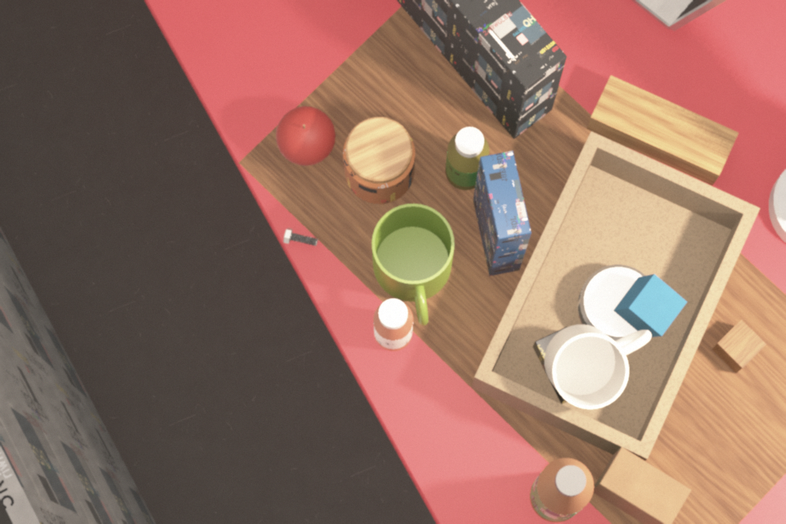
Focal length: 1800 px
### Could you estimate how far the bolt at [299, 237] is from the camera in m?
2.00

### How far back from the lens is the bottle at [393, 325] in m?
1.88

### Give the 3D distance separating the bolt at [299, 237] and the point at [610, 99]. I need it in m.
0.38

### What distance separates the bottle at [393, 325] from the box at [501, 213] in m?
0.16

### Tell me how far into the scene the box at [501, 213] sits, measured from the camera. I need it in m.
1.84

### Need depth of the point at [610, 99] from the camera. I need it in m.
2.00

